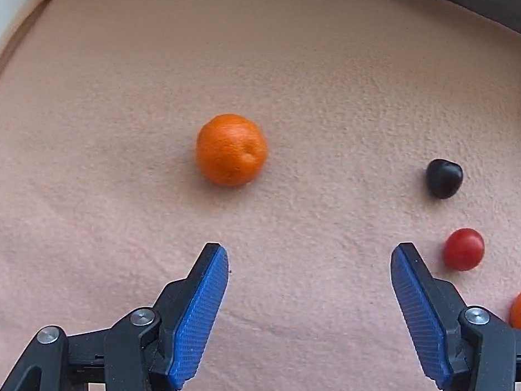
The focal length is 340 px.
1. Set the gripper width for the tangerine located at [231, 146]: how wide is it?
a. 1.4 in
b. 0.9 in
a. 1.4 in
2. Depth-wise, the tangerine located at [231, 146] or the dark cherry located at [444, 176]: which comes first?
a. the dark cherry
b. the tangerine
b. the tangerine
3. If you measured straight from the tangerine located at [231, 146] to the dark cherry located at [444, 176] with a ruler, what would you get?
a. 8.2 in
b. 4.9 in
b. 4.9 in
